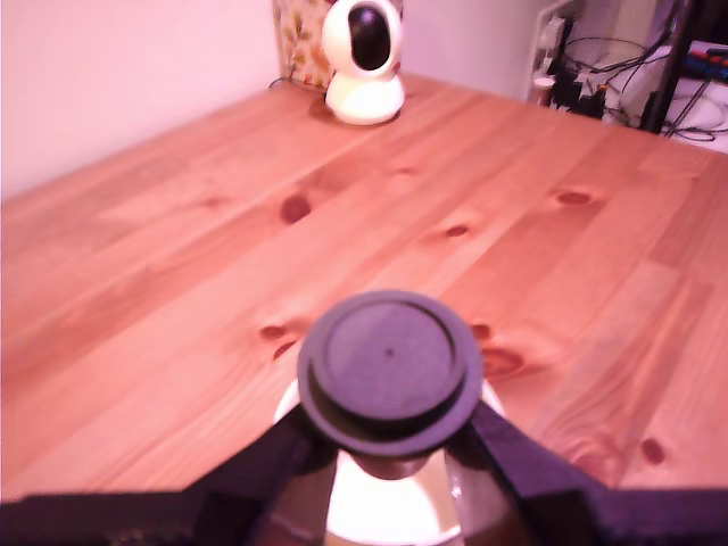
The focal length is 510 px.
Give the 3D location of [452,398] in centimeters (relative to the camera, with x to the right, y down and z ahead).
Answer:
(1.5, 2.1, 9.1)

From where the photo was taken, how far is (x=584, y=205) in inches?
16.56

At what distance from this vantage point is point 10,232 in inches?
16.63

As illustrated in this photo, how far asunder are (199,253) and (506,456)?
34.4 cm

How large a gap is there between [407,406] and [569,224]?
1.159 ft

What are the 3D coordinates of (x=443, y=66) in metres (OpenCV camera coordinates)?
(0.135, -0.379, 0.926)

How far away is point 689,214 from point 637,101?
1.097m

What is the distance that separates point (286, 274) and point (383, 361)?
28.2 cm

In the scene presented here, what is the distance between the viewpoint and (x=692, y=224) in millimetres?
395

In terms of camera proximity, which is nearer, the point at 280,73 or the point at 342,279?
the point at 342,279

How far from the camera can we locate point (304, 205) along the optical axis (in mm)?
437

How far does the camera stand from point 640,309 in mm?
329

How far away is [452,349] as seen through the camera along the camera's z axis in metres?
0.097

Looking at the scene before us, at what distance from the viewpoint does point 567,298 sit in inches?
13.35

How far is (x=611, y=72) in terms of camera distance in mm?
1444

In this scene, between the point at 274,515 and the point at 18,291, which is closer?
the point at 274,515

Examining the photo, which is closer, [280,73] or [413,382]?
[413,382]
